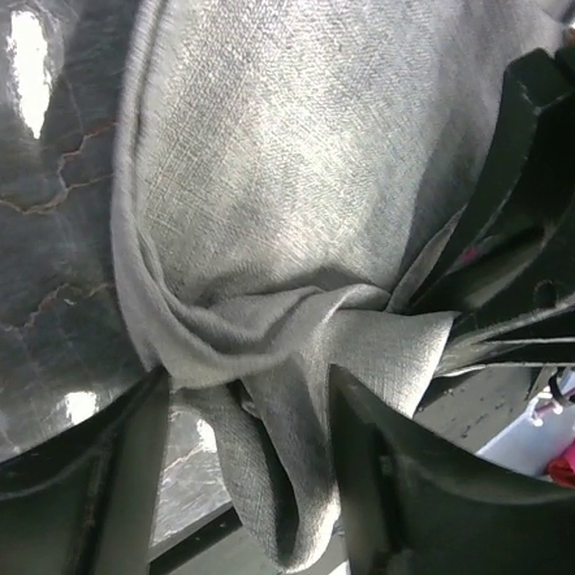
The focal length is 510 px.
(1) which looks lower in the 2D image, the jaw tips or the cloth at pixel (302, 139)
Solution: The jaw tips.
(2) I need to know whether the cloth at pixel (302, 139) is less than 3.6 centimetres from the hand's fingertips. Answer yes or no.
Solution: No.
